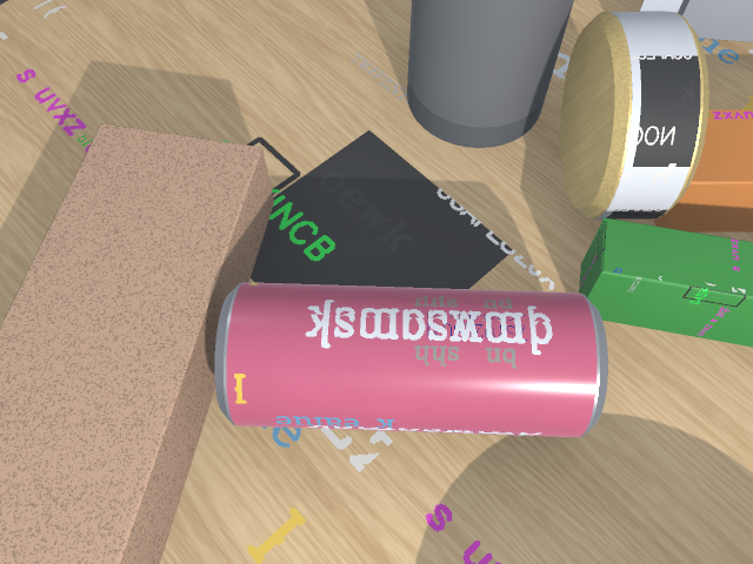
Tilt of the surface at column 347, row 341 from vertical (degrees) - 78°
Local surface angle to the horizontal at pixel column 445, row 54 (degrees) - 90°
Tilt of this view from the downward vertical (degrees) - 29°
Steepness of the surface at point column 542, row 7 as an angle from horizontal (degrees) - 90°
